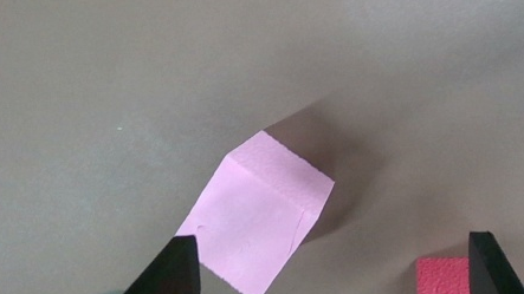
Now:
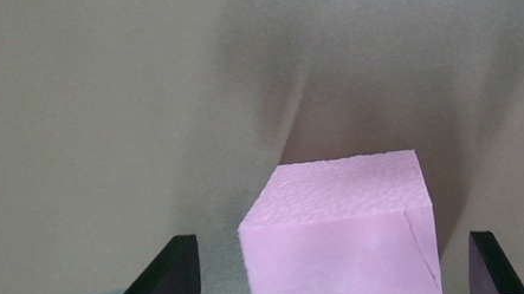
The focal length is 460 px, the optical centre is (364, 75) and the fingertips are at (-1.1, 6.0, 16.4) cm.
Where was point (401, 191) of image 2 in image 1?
[309, 200]
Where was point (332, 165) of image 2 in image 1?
[289, 155]
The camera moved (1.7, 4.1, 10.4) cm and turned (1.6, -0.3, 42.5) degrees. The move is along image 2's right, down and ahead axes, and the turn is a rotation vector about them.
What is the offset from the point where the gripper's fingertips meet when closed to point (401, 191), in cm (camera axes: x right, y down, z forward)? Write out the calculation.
Same point in image 1: (309, 200)
Lens distortion: small, but the parallax is too slight for a reliable depth
Depth: about 15.4 cm
Right of the camera = (x - centre x) * depth / focal length = (401 - 364) * 15.4 / 460 = 1.2 cm
Down from the camera = (y - centre y) * depth / focal length = (191 - 75) * 15.4 / 460 = 3.9 cm
From the fingertips = (right, down, depth) - fingertips = (1.2, 3.9, 15.4) - (-1.1, 6.0, 16.4) = (2.3, -2.1, -1.0) cm
Between the fingers? no
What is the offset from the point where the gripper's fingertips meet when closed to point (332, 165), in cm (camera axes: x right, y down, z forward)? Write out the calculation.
Same point in image 1: (289, 155)
Lens distortion: small
Corrected for the turn = (289, 155) rotated by (-1.6, 0.3, -42.5) degrees = (370, 196)
Parallax in x = 370 - 332 = 38 px
Pixels from centre = 370 - 364 = 6 px
Depth = (focal length * move right - pixels from centre * move ahead) / parallax = (460 * 1.7 - 6 * 10.4) / 38 = (782 - 62.4) / 38 = 719.6 / 38 = 18.9 cm
Right of the camera = (x - centre x) * depth / focal length = (332 - 364) * 18.9 / 460 = -1.3 cm
Down from the camera = (y - centre y) * depth / focal length = (165 - 75) * 18.9 / 460 = 3.7 cm
From the fingertips = (right, down, depth) - fingertips = (-1.3, 3.7, 18.9) - (-1.1, 6.0, 16.4) = (-0.2, -2.3, 2.5) cm
Between the fingers? no
